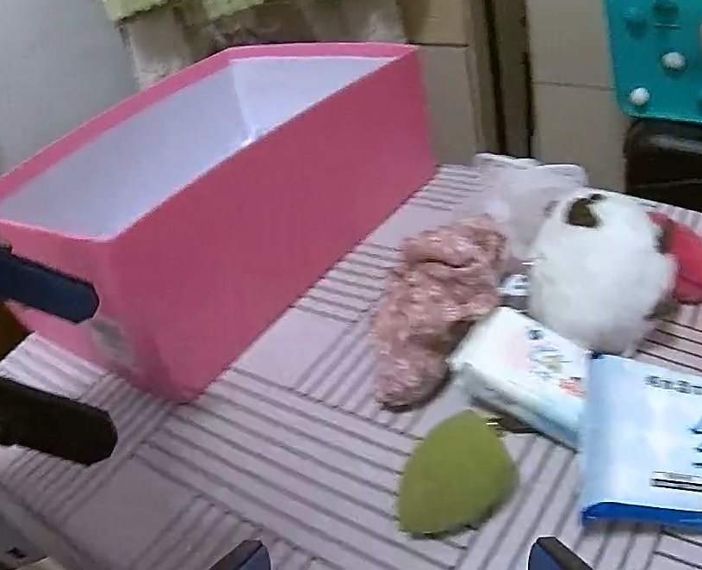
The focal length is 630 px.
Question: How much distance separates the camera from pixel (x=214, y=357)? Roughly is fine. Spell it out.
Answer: thirty-five centimetres

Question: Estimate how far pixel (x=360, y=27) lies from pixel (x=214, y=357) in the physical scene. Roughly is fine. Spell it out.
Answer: one hundred seven centimetres

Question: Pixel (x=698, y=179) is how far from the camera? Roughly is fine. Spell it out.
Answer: eighty-one centimetres

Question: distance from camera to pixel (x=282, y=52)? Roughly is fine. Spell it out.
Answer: fifty-three centimetres

